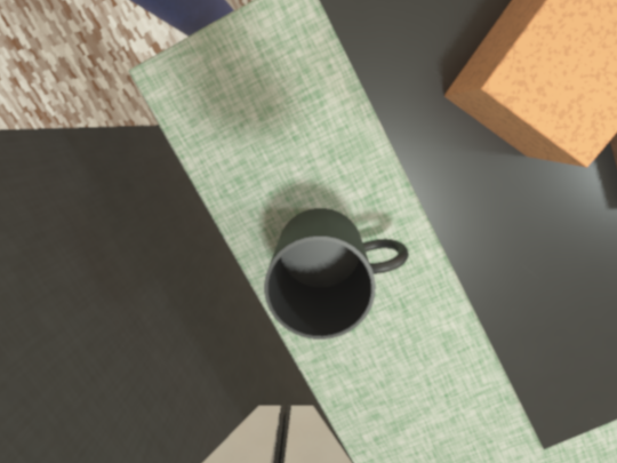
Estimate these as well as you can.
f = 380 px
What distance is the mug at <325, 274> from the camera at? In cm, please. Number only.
40.9
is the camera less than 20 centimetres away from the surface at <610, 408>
No
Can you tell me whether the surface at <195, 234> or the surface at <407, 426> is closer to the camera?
surface at <407, 426>
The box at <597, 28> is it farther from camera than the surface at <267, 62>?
No
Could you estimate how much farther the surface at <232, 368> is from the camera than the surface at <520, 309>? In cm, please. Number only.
19.7
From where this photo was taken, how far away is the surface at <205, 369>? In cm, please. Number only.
54.0
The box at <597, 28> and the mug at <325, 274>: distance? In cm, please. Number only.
30.4
